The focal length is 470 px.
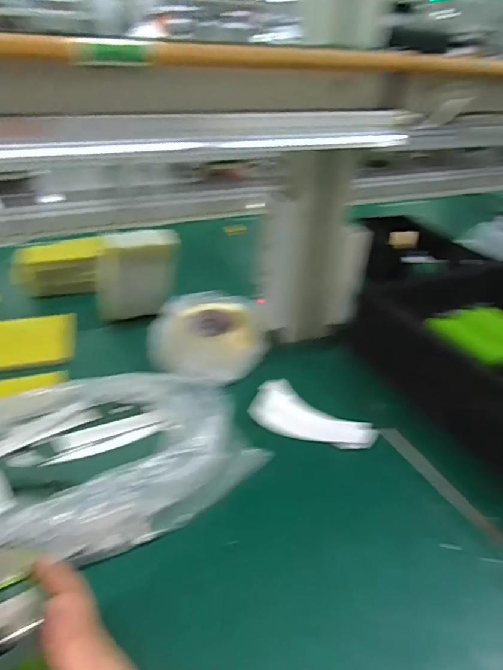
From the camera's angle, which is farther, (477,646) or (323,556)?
(323,556)

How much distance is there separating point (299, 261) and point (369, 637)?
50.6 cm

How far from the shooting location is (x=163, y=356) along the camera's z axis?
709 millimetres

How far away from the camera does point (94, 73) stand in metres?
0.43

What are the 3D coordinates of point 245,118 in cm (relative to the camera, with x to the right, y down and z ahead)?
(-0.7, -24.5, 52.9)

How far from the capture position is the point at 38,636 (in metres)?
0.31

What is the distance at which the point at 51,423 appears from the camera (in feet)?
1.90

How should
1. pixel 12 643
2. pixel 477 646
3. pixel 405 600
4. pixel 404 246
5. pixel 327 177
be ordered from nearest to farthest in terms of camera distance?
1. pixel 12 643
2. pixel 477 646
3. pixel 405 600
4. pixel 327 177
5. pixel 404 246

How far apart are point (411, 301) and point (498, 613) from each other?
1.611 feet

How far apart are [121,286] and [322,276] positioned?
1.191 ft

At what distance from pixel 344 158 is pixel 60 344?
561 mm

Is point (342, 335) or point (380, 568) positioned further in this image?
point (342, 335)

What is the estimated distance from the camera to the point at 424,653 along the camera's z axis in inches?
17.79

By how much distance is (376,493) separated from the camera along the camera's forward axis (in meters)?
0.57

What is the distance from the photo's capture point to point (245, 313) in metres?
0.78

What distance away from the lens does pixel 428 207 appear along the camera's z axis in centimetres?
188.8

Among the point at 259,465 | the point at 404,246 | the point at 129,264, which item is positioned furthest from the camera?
the point at 404,246

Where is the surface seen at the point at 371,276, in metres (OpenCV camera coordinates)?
(0.226, -0.111, 0.881)

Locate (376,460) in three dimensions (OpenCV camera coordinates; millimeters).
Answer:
(161, 161, 598)

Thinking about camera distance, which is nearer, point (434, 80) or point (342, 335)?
point (434, 80)

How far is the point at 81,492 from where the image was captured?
17.62 inches

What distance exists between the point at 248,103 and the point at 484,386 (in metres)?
0.47

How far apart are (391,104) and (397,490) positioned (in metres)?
0.46
